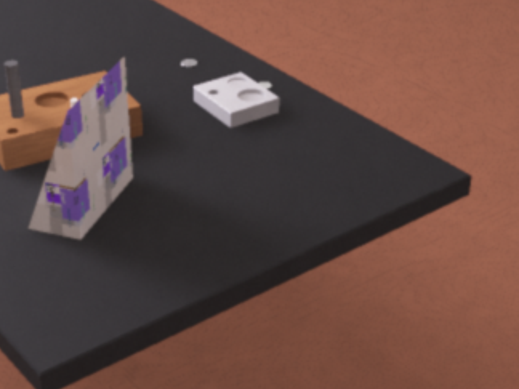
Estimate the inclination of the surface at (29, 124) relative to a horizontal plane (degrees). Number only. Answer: 2
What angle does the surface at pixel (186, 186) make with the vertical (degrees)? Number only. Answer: 90
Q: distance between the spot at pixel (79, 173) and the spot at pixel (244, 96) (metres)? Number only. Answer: 0.341
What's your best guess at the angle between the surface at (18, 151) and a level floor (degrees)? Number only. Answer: 90
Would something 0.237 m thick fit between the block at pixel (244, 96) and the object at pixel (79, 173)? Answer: no
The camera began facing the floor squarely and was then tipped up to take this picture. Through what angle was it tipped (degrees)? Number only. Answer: 58
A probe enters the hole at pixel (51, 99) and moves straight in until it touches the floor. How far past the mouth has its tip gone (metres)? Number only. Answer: 0.009
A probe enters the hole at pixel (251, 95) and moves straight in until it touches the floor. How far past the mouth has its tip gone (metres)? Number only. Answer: 0.007
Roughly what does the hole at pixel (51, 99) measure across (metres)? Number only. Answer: 0.042
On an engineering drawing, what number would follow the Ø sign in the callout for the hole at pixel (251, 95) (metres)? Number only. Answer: 0.037
